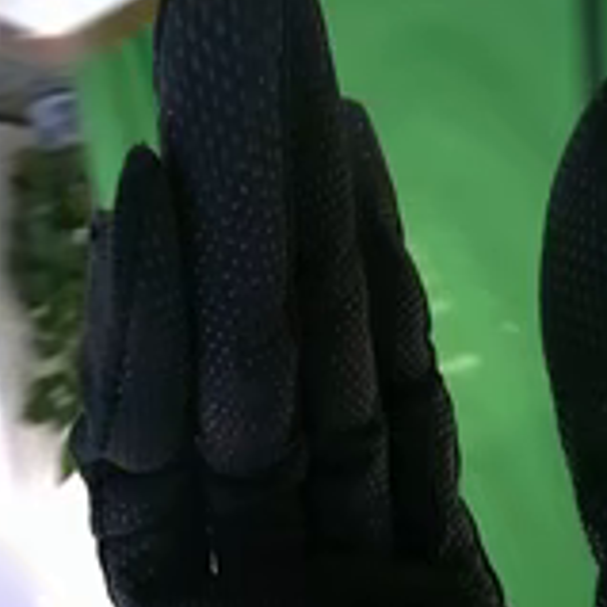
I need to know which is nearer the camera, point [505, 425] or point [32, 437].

point [505, 425]

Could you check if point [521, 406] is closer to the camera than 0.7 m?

no

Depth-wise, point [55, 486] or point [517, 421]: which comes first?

point [517, 421]

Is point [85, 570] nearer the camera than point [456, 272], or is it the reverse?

point [456, 272]

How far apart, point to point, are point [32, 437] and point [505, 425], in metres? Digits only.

2.88

